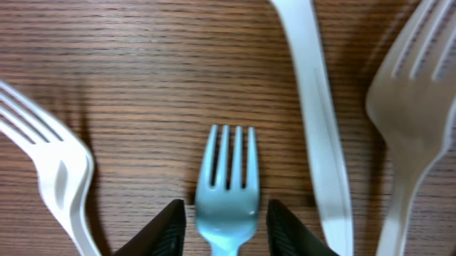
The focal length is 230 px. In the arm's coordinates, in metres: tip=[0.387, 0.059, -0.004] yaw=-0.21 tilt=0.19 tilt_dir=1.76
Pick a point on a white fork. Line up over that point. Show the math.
White fork: pixel (59, 153)
Where the gripper would land: (226, 210)
Offset right in the image: about -0.070 m
Offset up in the image: about 0.022 m
Image right, in the arm's axes = (cos(yaw), sin(yaw)) = (cos(-0.21), sin(-0.21)) = (0.978, -0.208)
Image up, in the arm's axes = (-sin(yaw), cos(yaw)) = (0.208, 0.978)
Move = offset right * image right + offset up * image up = -0.070 * (0.978, -0.208) + 0.022 * (0.208, 0.978) = (-0.064, 0.036) m
Goal = tip + move = (0.387, 0.059) + (-0.064, 0.036) = (0.323, 0.095) m
Length of the move = sqrt((-0.064)^2 + 0.036^2) = 0.073 m
Lined up before moving (within 0.02 m)? 0.073 >= 0.02, so no
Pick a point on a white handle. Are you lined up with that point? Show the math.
White handle: pixel (295, 10)
Where the gripper would land: (226, 210)
Offset right in the image: about 0.022 m
Offset up in the image: about 0.075 m
Image right, in the arm's axes = (cos(yaw), sin(yaw)) = (cos(-0.21), sin(-0.21)) = (0.978, -0.208)
Image up, in the arm's axes = (-sin(yaw), cos(yaw)) = (0.208, 0.978)
Move = offset right * image right + offset up * image up = 0.022 * (0.978, -0.208) + 0.075 * (0.208, 0.978) = (0.037, 0.069) m
Goal = tip + move = (0.387, 0.059) + (0.037, 0.069) = (0.424, 0.128) m
Length of the move = sqrt(0.037^2 + 0.069^2) = 0.078 m
Lined up (within 0.02 m)? 0.078 >= 0.02, so no
